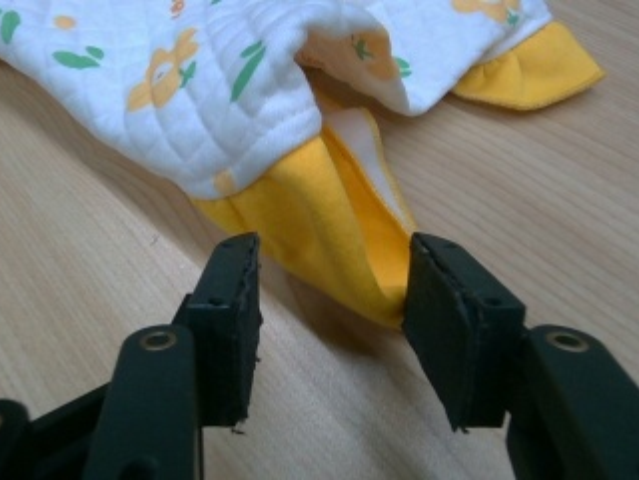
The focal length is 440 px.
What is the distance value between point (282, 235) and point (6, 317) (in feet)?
0.284

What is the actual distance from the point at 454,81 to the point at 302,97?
0.319 ft

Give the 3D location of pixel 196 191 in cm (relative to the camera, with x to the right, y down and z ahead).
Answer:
(-3.3, -1.3, 11.3)

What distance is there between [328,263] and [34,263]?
96mm

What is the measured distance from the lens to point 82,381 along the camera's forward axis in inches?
4.40

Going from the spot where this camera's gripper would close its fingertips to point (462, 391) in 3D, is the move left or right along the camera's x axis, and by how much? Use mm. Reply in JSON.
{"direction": "right", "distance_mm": 21}

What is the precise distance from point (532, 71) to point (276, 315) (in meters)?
0.143

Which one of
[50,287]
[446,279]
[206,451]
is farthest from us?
[50,287]

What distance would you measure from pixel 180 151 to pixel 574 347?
4.14 inches

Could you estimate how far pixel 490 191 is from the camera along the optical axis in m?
0.154

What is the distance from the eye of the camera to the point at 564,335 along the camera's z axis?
6.9 centimetres

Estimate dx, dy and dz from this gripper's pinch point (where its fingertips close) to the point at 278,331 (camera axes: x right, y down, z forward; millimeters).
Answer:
(-15, 19, 10)

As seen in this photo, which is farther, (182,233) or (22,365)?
(182,233)

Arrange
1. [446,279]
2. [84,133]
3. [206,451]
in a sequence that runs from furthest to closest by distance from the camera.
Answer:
[84,133], [206,451], [446,279]

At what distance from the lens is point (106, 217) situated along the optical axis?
5.50 inches

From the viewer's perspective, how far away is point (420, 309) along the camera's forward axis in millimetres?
91

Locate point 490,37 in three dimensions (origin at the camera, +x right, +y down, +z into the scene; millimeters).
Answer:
(67, -79, 172)

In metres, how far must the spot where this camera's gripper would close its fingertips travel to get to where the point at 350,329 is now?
0.023

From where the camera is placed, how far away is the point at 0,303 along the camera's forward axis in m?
0.122

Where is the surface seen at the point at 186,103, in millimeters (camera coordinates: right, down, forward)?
(-38, -39, 122)

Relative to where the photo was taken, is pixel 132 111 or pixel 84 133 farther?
pixel 84 133

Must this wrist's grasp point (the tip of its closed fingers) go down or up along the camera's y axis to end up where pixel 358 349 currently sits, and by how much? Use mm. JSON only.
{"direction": "down", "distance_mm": 24}

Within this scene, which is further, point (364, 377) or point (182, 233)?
point (182, 233)

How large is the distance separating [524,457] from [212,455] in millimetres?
70

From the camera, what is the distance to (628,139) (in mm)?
171

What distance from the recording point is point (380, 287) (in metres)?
0.097

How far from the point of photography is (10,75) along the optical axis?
6.92 inches
